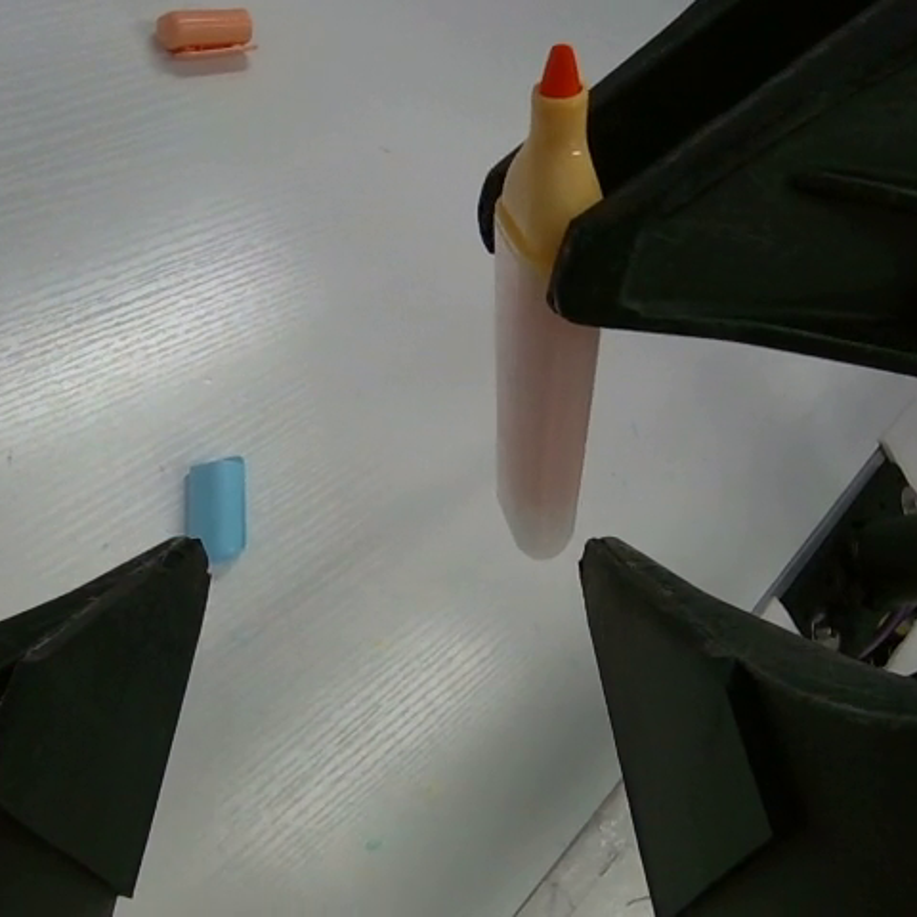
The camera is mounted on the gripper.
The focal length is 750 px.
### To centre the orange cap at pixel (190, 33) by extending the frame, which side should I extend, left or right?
Left

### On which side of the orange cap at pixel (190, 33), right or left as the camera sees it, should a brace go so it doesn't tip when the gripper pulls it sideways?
Right

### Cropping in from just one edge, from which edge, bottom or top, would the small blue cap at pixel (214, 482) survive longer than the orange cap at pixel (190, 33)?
Top

